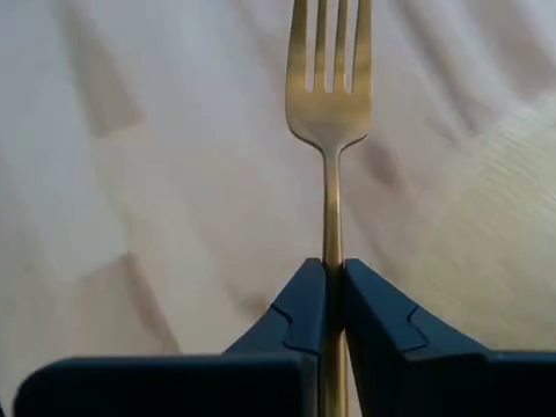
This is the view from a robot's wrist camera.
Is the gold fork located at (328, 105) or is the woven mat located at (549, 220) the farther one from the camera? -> woven mat
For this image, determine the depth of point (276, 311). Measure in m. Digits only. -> 0.073
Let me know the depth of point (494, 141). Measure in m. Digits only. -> 0.235
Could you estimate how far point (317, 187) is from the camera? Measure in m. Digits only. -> 0.227
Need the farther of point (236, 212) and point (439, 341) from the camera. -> point (236, 212)
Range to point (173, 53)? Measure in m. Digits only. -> 0.238
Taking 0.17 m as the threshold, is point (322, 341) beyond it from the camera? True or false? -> false
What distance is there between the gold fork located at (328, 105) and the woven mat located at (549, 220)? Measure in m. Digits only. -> 0.203
